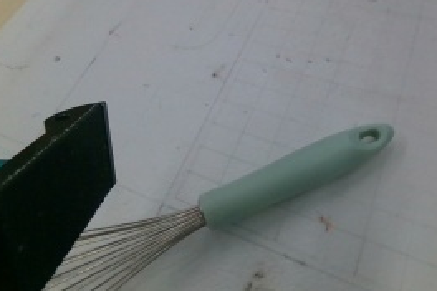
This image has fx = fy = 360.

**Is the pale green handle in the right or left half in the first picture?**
right

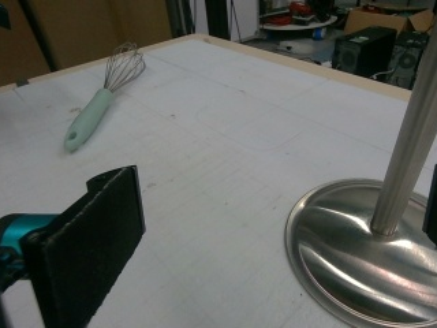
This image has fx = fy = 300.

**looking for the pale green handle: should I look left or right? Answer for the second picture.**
left

